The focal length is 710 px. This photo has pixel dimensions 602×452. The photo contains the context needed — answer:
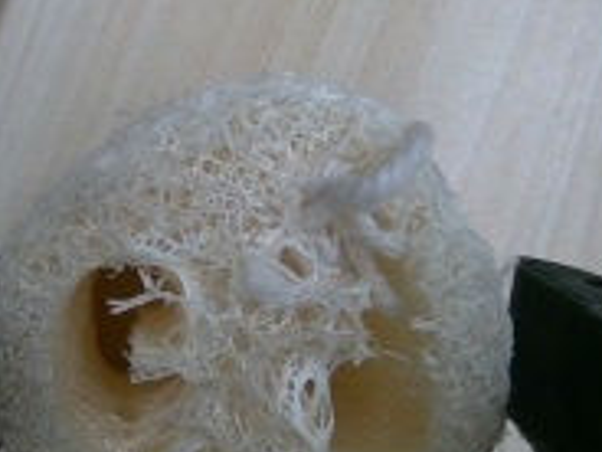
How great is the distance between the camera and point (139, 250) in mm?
65

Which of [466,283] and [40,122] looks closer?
[466,283]

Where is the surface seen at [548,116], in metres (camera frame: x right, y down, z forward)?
(0.055, -0.025, 0.172)

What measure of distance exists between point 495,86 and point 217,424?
4.59 inches

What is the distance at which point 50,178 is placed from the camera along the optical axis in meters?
0.152

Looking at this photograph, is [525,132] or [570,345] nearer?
[570,345]

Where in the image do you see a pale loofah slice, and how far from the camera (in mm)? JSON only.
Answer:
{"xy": [243, 329], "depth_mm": 80}

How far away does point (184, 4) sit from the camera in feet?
0.524

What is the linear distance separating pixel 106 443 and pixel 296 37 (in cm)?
10.8

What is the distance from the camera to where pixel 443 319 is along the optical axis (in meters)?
0.078

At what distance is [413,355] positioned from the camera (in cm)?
8.3

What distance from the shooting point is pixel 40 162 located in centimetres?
15.2

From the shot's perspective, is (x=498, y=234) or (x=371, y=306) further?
(x=498, y=234)

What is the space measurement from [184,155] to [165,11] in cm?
10.5

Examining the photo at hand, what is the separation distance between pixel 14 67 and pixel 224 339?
10.3 centimetres

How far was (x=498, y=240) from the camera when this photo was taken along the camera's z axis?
168 mm

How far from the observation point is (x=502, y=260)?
169mm

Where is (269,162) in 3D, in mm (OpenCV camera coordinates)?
(-4, -7, 78)
